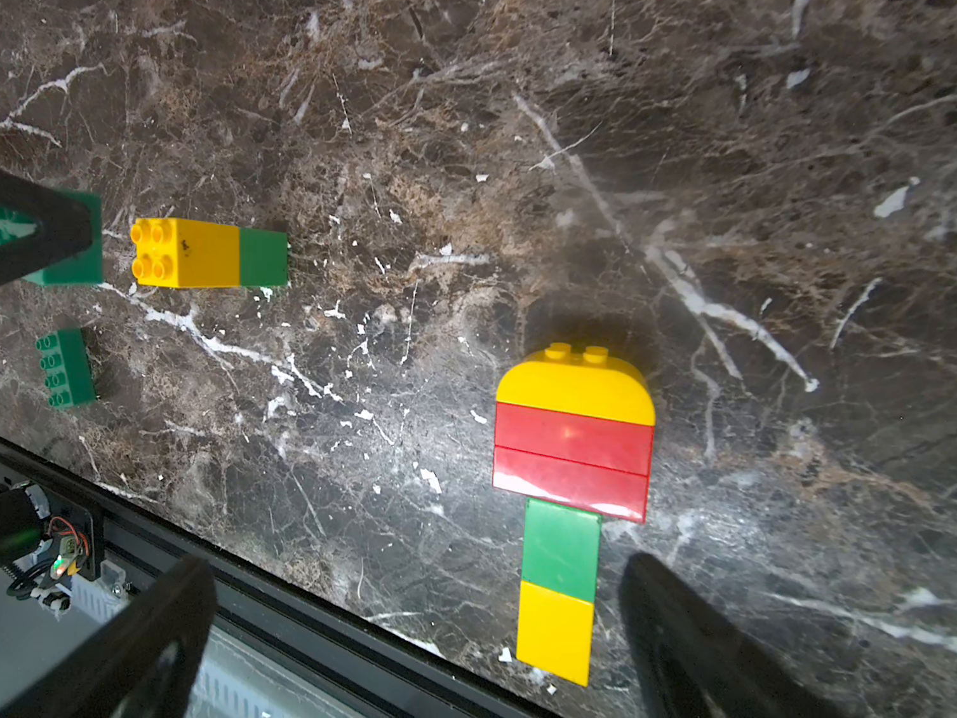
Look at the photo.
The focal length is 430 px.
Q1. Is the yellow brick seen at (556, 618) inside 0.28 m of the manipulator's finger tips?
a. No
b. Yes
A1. b

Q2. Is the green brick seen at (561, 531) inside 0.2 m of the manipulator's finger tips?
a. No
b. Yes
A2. b

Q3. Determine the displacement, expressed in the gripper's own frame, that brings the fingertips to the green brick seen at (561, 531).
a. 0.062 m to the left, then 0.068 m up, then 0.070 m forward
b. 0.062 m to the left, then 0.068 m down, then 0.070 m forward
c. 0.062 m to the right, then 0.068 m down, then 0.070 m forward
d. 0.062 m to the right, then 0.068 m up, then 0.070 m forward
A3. c

